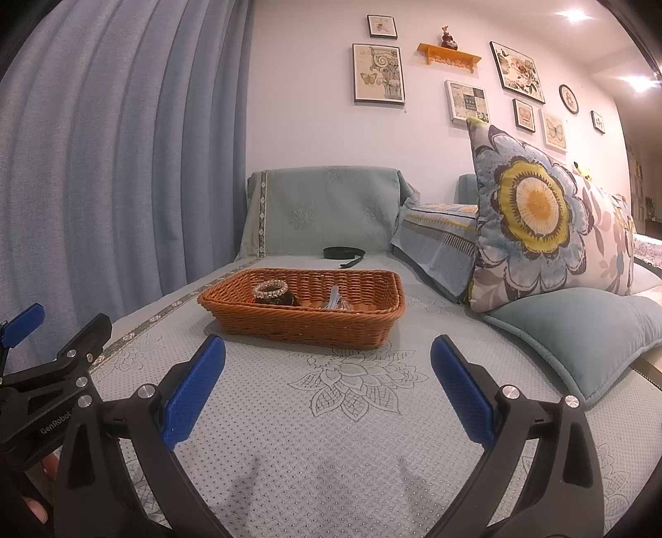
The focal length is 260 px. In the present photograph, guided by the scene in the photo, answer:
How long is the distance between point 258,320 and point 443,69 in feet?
5.85

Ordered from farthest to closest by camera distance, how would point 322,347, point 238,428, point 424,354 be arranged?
point 322,347
point 424,354
point 238,428

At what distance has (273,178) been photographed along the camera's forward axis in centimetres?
122.4

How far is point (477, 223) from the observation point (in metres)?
0.41

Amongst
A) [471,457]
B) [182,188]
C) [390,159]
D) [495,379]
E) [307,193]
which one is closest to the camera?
[471,457]

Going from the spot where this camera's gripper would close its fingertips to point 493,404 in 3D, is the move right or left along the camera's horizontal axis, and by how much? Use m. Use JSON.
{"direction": "right", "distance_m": 0.051}

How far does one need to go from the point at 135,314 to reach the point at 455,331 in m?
0.63

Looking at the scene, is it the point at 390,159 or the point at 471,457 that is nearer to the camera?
the point at 471,457

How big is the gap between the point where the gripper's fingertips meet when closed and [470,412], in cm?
7.9

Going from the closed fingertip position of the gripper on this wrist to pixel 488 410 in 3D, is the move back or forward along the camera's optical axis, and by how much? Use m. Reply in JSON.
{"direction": "back", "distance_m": 0.071}

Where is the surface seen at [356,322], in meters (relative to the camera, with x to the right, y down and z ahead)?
(0.029, 0.059, 0.280)

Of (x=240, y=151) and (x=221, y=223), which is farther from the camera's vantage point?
(x=240, y=151)

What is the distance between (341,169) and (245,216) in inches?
22.12

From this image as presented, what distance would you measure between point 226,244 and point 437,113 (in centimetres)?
140.4

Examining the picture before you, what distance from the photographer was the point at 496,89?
1135 mm

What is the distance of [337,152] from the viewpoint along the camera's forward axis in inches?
51.69

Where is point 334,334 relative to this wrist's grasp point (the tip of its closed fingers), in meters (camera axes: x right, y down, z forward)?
(0.005, 0.044, 0.178)

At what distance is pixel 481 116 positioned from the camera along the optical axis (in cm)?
118.4

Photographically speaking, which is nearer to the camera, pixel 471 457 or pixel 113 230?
pixel 471 457

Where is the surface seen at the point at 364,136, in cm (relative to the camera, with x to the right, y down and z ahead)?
(19.2, -73.9, 128.5)

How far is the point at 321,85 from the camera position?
1220 millimetres

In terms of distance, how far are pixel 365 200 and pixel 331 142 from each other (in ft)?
1.39

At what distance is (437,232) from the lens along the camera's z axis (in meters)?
0.70

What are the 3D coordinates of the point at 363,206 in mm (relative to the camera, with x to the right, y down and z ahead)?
(160, -299, 1189)

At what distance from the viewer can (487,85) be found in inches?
44.81

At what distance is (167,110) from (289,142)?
795 mm

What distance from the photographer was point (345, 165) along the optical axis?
4.022 feet
